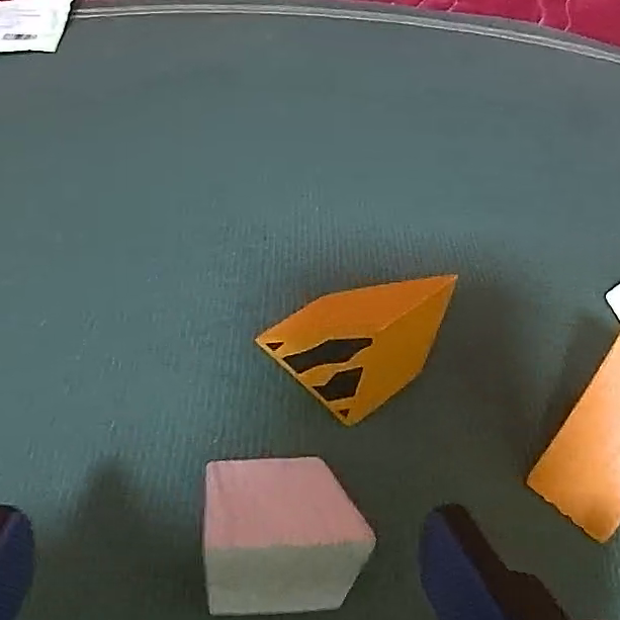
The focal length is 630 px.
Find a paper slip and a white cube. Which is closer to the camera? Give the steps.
Paper slip: at (22, 23), depth ≈ 36.4 cm
White cube: at (286, 540), depth ≈ 10.0 cm
Compare the depths: 10.0 < 36.4
Answer: white cube
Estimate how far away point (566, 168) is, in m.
0.263
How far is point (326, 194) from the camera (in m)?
0.238
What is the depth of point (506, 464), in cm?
15.7
